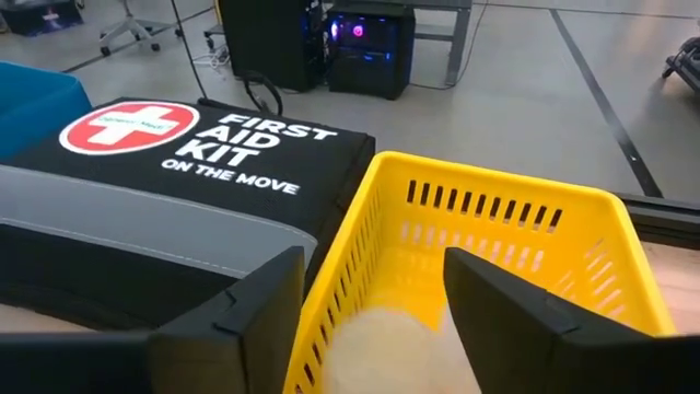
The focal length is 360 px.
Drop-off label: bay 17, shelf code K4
Input: How far is the black first-aid kit at x=165, y=187 from me, looking through this camera in millimeters?
Output: 147
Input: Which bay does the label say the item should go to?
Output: The label says it should go to bay 17.
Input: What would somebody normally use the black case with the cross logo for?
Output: It is normally used to carry supplies for treating minor injuries while away from home.
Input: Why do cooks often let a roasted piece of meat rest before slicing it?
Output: Resting helps the meat hold on to its juices, so it stays moist when sliced.
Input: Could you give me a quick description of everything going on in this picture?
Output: Two dark gripper fingers reach over a bright yellow plastic container with slotted sides, with something pale and blurry between them. To the left is a black and grey case with white lettering and a red and white cross logo, next to part of a blue container. Behind them is a grey floor with dark computer-like boxes, some glowing lights and the legs of a chair.
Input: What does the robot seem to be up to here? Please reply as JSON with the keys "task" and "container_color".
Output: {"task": "picking up or placing a pale item at a slotted plastic container", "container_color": "yellow"}
